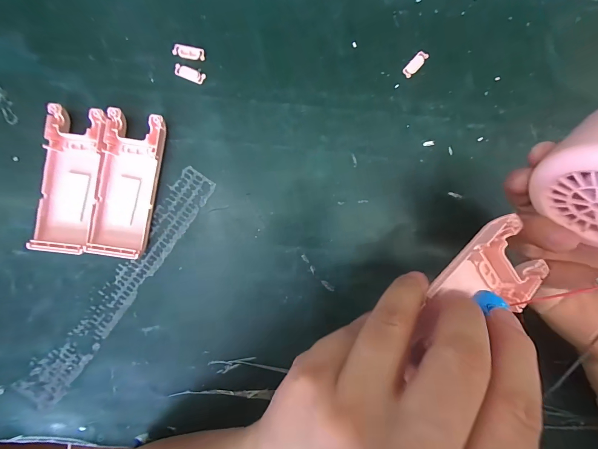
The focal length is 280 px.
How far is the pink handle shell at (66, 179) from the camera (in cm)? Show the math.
Opposite edges: (61, 105), (38, 251)
True span ~ 10.8 cm
Span in pixels = sqrt((61 - 38)**2 + (251 - 105)**2) = 148 px
Distance from the camera = focal length * true span / span in pixels = 280 * 10.8 / 148 = 20.4 cm
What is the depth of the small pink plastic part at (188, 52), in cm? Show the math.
Opposite edges: (172, 49), (205, 56)
True span ~ 2.6 cm
Span in pixels = sqrt((205 - 172)**2 + (56 - 49)**2) = 34 px
Distance from the camera = focal length * true span / span in pixels = 280 * 2.6 / 34 = 21.4 cm
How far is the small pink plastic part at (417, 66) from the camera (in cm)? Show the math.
Opposite edges: (427, 53), (405, 77)
True span ~ 2.5 cm
Span in pixels = sqrt((427 - 405)**2 + (77 - 53)**2) = 33 px
Distance from the camera = focal length * true span / span in pixels = 280 * 2.5 / 33 = 21.2 cm
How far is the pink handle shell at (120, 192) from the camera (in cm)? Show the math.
Opposite edges: (151, 114), (128, 259)
True span ~ 10.9 cm
Span in pixels = sqrt((151 - 128)**2 + (259 - 114)**2) = 147 px
Distance from the camera = focal length * true span / span in pixels = 280 * 10.9 / 147 = 20.8 cm
